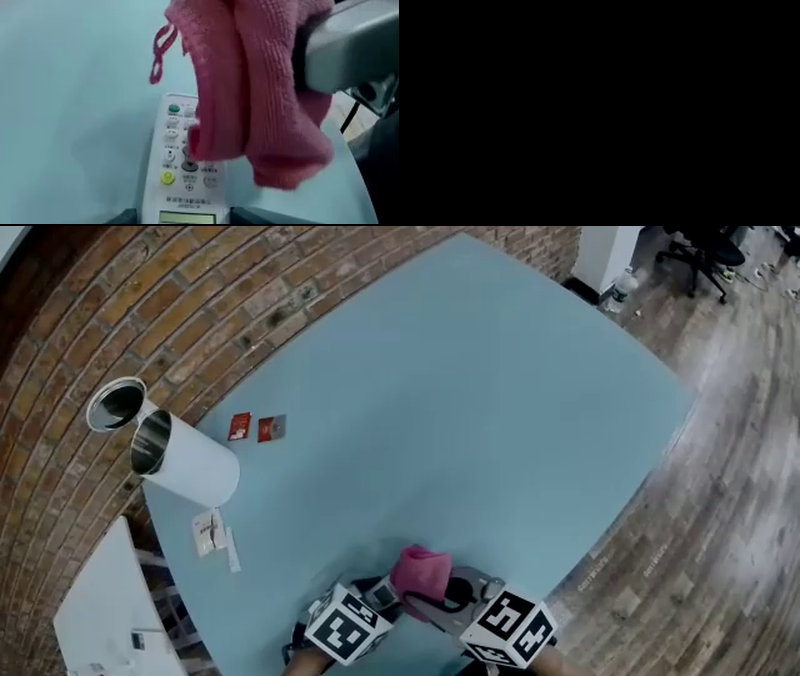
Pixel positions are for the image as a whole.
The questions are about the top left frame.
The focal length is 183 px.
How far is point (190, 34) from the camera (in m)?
0.073
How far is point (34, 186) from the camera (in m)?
0.103
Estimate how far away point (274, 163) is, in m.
0.097
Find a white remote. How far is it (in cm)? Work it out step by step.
Position in the image: (180, 178)
Endpoints: (142, 192), (225, 197)
Size in the image = √((225 − 142)² + (197 − 192)²) = 83 px
Actual size ≈ 3.6 cm
Distance from the camera = focal length × actual size ÷ size in the image = 183 × 3.6 ÷ 83 = 7.9 cm
